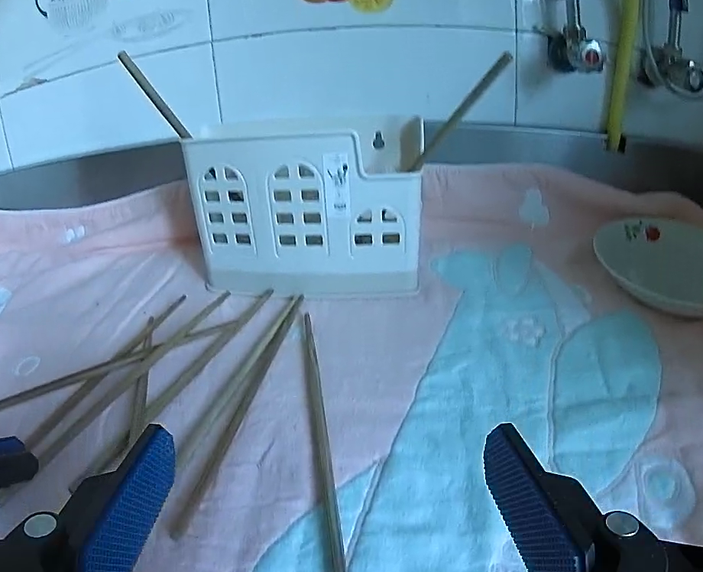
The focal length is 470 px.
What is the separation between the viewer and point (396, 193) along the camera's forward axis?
14.11 inches

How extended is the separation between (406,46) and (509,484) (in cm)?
46.8

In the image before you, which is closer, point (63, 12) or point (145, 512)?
point (145, 512)

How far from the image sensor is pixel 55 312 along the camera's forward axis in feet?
1.295

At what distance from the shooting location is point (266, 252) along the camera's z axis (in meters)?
0.390

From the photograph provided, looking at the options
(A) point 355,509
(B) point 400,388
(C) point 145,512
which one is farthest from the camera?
(B) point 400,388

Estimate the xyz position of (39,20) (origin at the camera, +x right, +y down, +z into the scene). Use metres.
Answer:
(-0.385, -0.343, 0.425)

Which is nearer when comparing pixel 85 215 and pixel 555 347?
pixel 555 347

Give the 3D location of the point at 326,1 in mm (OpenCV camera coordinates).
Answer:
(-22, -302, 432)

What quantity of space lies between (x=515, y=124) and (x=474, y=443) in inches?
14.91

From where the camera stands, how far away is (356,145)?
13.19 inches

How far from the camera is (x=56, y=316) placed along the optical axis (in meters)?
0.389

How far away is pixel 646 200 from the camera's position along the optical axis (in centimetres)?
46.0

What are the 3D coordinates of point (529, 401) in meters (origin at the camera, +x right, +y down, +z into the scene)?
(0.116, 0.073, 0.283)

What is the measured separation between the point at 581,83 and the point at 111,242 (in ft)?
1.891

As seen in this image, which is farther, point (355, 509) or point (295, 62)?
point (295, 62)

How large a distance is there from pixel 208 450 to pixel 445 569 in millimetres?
151

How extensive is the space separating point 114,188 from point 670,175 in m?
0.683

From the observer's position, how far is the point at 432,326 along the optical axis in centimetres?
36.2

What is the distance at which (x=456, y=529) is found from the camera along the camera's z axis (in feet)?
0.681

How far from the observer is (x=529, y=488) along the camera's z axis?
0.087 meters

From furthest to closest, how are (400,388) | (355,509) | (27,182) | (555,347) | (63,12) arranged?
1. (27,182)
2. (63,12)
3. (555,347)
4. (400,388)
5. (355,509)
